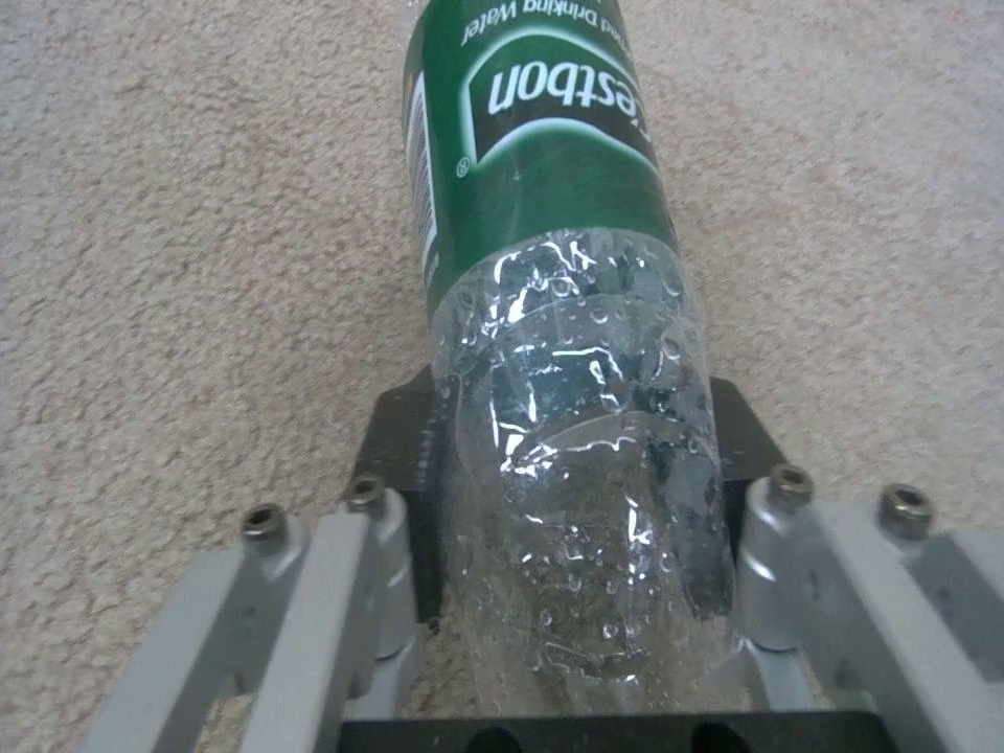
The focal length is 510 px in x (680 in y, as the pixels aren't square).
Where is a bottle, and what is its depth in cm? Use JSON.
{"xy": [571, 344], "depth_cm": 9.2}
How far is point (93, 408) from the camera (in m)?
0.126
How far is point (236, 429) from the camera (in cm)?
12.8
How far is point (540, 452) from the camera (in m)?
0.089
